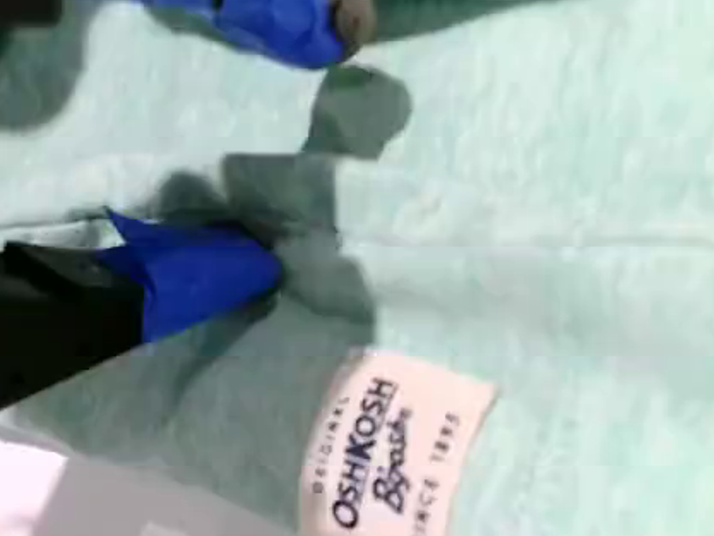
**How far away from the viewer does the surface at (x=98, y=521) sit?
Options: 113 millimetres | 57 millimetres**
113 millimetres

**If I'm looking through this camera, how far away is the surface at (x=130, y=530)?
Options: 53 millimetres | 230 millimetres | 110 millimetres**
110 millimetres

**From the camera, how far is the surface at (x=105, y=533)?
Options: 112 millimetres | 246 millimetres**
112 millimetres

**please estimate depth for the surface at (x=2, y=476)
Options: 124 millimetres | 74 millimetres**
124 millimetres

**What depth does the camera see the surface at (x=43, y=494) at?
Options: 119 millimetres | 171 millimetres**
119 millimetres

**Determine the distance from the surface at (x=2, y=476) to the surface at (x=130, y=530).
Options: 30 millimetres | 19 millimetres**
30 millimetres

